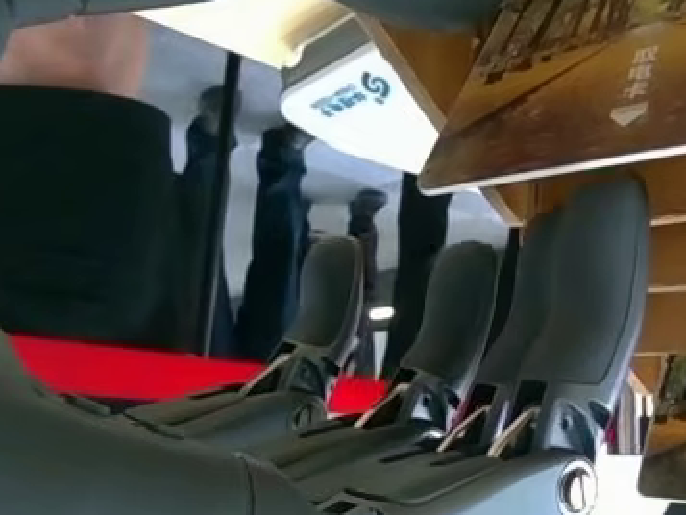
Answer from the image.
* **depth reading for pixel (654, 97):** 10 centimeters.
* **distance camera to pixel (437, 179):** 12 centimeters.
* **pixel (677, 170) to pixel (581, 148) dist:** 8 centimeters.
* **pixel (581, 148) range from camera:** 10 centimeters.
